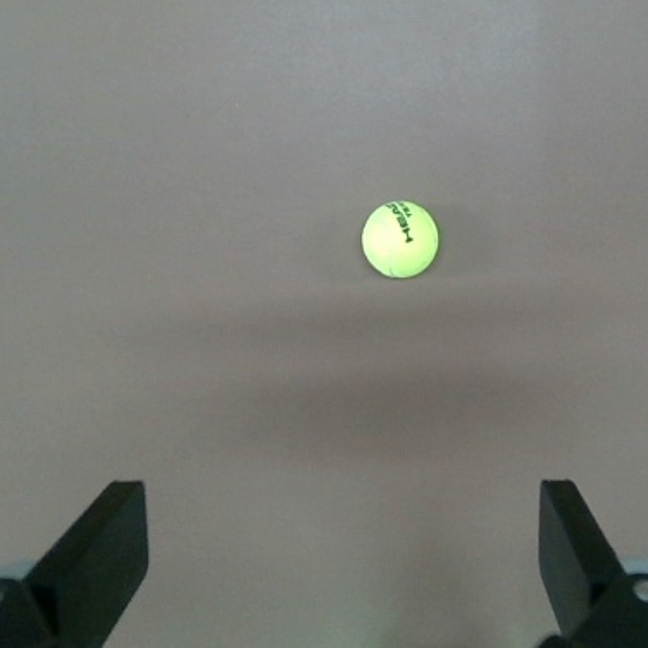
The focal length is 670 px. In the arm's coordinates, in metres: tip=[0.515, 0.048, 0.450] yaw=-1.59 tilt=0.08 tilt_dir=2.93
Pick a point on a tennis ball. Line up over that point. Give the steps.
Tennis ball: at (400, 230)
Spot straight below the gripper: (383, 234)
Gap right in the picture ≈ 0.014 m
Gap up in the picture ≈ 0.004 m
Picture right, in the arm's axes = (cos(yaw), sin(yaw)) = (cos(-1.59), sin(-1.59)) = (-0.019, -1.000)
Picture up, in the arm's axes = (-sin(yaw), cos(yaw)) = (1.000, -0.019)
Move = gap right * picture right + gap up * picture up = 0.014 * (-0.019, -1.000) + 0.004 * (1.000, -0.019) = (0.004, -0.014) m
New position = tip + move = (0.515, 0.048) + (0.004, -0.014) = (0.519, 0.034) m
Distance to move = sqrt(0.004^2 + (-0.014)^2) = 0.015 m
Already lined up (within 0.02 m)? 0.015 < 0.02, so yes
